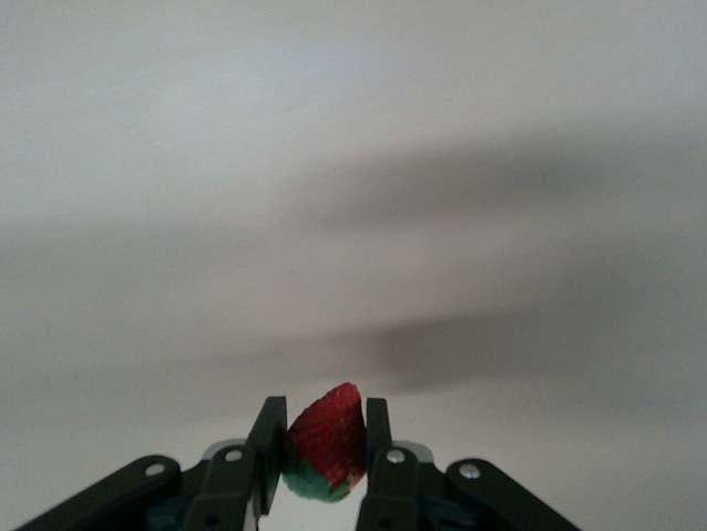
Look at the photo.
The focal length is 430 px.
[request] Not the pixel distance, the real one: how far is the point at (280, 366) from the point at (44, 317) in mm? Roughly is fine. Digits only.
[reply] 129
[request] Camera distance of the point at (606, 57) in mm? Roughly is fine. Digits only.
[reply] 171
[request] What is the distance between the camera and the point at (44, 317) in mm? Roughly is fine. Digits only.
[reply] 227
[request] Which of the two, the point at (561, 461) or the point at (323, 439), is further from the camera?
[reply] point at (561, 461)
